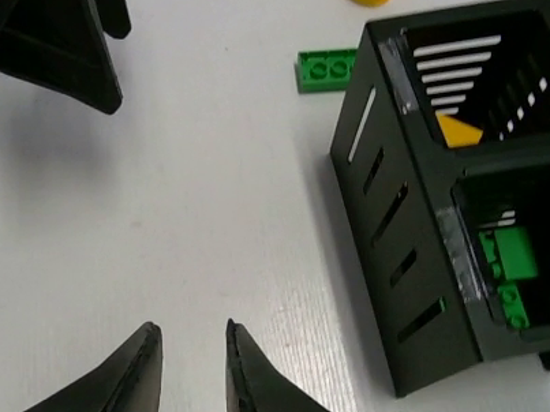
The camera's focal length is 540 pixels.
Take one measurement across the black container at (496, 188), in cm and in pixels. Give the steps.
Actual size ≈ 23.0 cm
Opposite edges: (447, 10), (546, 367)
Apparent size = √((546 - 447)² + (367 - 10)²) = 370 px
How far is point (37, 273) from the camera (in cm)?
38.3
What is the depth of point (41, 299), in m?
0.38
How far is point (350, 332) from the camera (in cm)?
36.0
